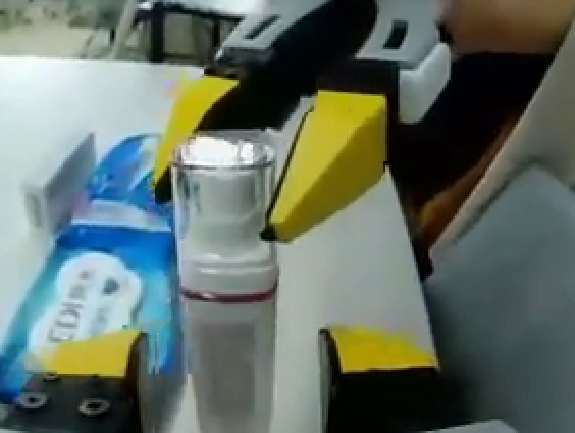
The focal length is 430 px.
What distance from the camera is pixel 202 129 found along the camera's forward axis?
0.130 m

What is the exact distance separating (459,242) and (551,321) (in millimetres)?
129

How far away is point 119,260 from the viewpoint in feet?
1.061

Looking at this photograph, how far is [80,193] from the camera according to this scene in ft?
1.352

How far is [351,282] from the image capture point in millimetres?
396

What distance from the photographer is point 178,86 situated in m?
0.684

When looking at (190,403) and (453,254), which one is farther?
(453,254)

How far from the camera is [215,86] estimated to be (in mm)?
139

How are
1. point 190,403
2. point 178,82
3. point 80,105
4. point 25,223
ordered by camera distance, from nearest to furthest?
point 190,403 → point 25,223 → point 80,105 → point 178,82

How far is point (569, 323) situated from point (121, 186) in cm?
40.0

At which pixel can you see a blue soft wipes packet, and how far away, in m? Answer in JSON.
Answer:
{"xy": [82, 278], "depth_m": 0.301}

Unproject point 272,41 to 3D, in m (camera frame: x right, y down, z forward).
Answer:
(-0.005, -0.067, 0.158)

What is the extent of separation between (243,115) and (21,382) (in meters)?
0.226

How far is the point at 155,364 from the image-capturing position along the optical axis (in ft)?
0.871

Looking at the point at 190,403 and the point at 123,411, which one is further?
the point at 190,403

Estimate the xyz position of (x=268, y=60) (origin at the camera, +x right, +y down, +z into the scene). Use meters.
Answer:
(-0.006, -0.056, 0.149)

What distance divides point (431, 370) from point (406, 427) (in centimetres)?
2.2

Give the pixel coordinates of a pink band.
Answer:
[229, 299]

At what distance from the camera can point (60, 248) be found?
0.324m
